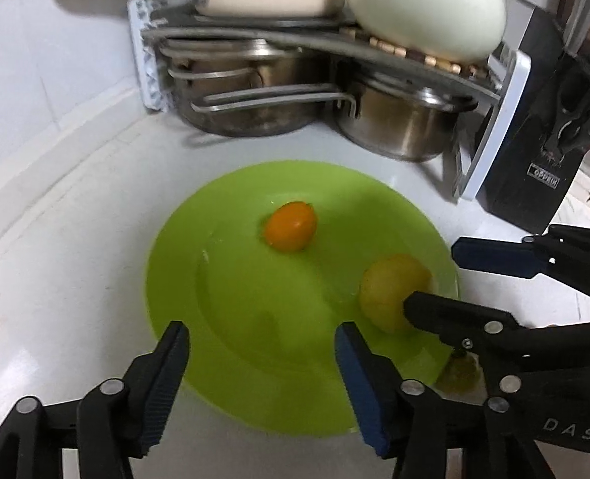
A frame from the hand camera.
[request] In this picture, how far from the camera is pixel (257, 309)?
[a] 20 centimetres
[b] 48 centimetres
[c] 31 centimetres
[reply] a
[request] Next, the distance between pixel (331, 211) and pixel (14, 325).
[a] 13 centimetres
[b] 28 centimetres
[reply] b
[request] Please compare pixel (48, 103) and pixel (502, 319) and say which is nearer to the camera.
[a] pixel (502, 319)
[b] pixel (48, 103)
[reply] a
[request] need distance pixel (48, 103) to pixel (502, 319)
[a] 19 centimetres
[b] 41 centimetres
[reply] b
